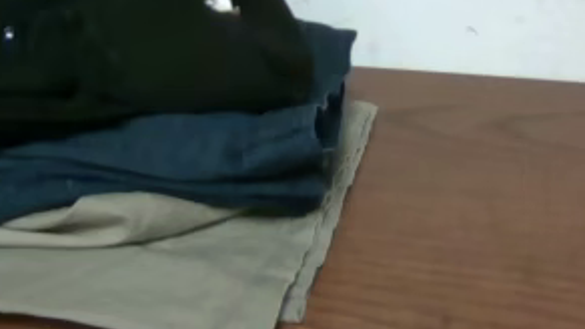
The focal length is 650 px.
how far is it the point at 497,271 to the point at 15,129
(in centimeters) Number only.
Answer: 26.8
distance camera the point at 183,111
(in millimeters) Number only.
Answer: 384
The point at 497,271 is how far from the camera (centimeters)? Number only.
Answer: 35.8
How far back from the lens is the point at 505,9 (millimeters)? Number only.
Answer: 553
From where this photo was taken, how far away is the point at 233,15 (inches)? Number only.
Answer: 16.8
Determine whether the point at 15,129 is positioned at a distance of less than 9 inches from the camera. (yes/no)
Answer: No
